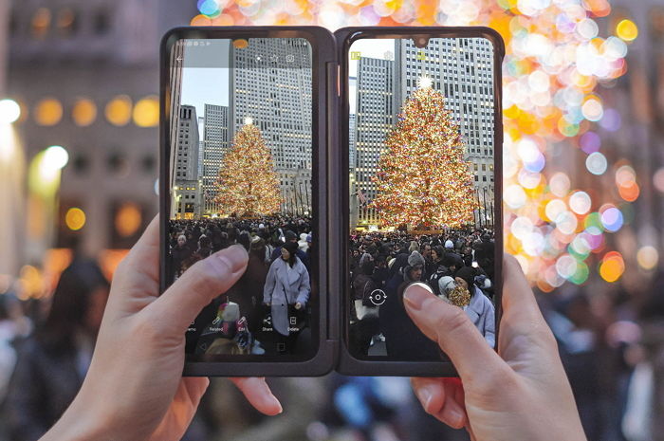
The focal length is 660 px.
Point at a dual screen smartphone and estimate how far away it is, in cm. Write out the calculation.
Location: (333, 192)
Edge pixels: (322, 374), (341, 29)
Span in the image = √((341 - 322)² + (374 - 29)²) = 346 px
Physical span ≈ 16.6 cm
Depth = focal length · physical span / span in the image = 660 · 16.6 / 346 = 31.7 cm
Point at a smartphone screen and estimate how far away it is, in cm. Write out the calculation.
Location: (420, 188)
Edge pixels: (412, 358), (426, 40)
Span in the image = √((426 - 412)² + (358 - 40)²) = 318 px
Physical span ≈ 15.6 cm
Depth = focal length · physical span / span in the image = 660 · 15.6 / 318 = 32.4 cm
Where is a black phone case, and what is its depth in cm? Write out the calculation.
Location: (330, 194)
Edge pixels: (324, 374), (330, 35)
Span in the image = √((330 - 324)² + (374 - 35)²) = 339 px
Physical span ≈ 16.1 cm
Depth = focal length · physical span / span in the image = 660 · 16.1 / 339 = 31.3 cm
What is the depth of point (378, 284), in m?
0.32
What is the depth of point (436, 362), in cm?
31.0
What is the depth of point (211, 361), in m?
0.31
